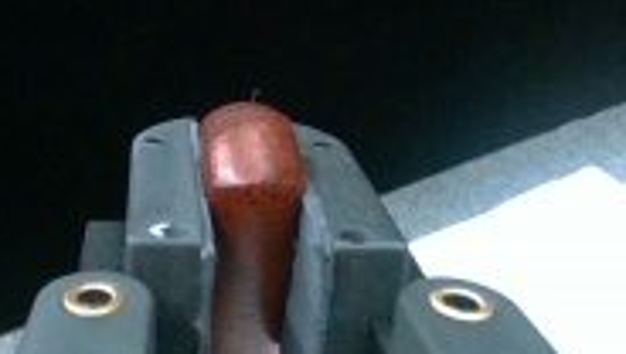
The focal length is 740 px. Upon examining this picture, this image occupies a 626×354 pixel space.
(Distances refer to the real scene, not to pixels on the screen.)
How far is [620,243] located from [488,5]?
0.77m

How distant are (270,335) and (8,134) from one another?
1.02 metres

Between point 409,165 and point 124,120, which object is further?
point 409,165

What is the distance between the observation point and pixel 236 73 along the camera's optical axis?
109.8cm

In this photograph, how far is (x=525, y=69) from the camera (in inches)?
51.35

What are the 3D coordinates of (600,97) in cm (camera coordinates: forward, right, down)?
(140.7, 48.7, -14.3)

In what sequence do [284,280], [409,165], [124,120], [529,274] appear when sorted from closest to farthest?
[284,280]
[529,274]
[124,120]
[409,165]

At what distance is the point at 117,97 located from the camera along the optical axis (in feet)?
3.45

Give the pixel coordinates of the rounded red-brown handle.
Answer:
(253,168)

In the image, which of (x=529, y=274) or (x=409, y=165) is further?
(x=409, y=165)

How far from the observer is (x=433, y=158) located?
134.3 cm

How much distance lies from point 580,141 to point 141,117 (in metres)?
0.80

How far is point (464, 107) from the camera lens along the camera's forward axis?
1.30 metres

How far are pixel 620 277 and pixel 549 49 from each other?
887 millimetres

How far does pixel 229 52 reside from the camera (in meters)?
1.08

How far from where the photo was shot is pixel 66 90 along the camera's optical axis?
1.01 meters

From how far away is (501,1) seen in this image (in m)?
1.20

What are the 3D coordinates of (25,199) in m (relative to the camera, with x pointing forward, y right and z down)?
(1.088, -0.442, 0.037)
